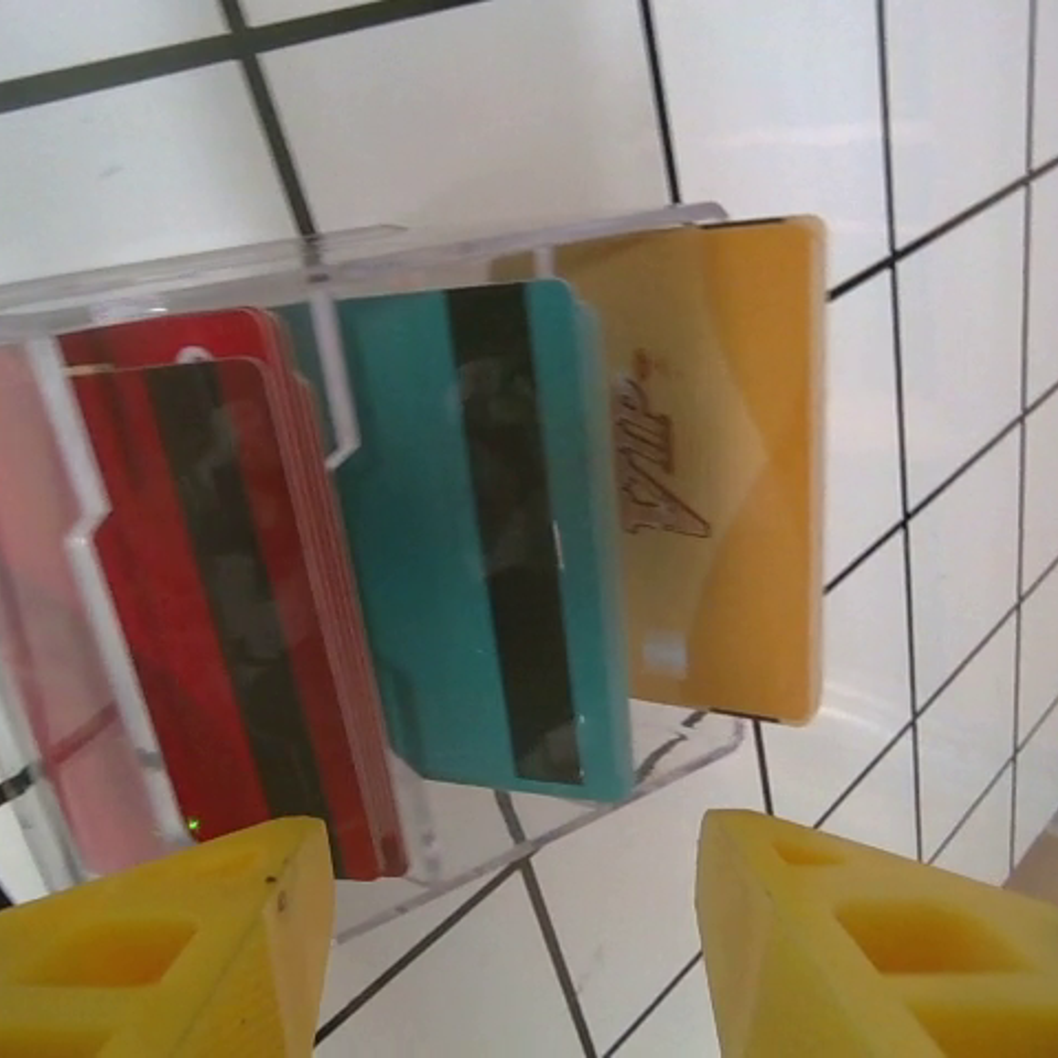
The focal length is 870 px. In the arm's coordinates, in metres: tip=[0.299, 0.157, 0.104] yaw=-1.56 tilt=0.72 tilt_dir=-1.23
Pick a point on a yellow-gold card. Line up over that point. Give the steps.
Yellow-gold card: at (708, 314)
Going straight down, the gripper lands at: (314, 721)
Gap right in the image ≈ 0.062 m
Gap up in the image ≈ 0.056 m
Image right, in the arm's axes = (cos(yaw), sin(yaw)) = (cos(-1.56), sin(-1.56)) = (0.011, -1.000)
Image up, in the arm's axes = (-sin(yaw), cos(yaw)) = (1.000, 0.011)
Move = gap right × image right + gap up × image up = 0.062 × (0.011, -1.000) + 0.056 × (1.000, 0.011) = (0.057, -0.061) m
Goal = tip + move = (0.299, 0.157) + (0.057, -0.061) = (0.356, 0.096) m
Length of the move = √(0.057² + (-0.061)²) = 0.083 m
Lined up to begin with (within 0.02 m)? 0.083 ≥ 0.02, so no
